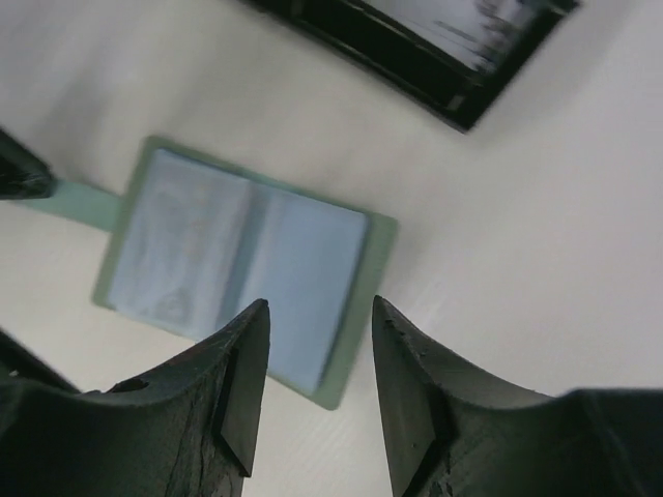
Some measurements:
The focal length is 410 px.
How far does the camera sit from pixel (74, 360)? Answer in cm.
roughly 24.2 cm
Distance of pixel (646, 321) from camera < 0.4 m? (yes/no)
yes
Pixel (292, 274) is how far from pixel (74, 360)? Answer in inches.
roughly 5.7 in
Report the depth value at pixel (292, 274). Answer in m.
roughly 0.221 m
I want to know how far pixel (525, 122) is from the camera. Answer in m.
roughly 0.231 m
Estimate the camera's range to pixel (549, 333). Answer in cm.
roughly 23.7 cm
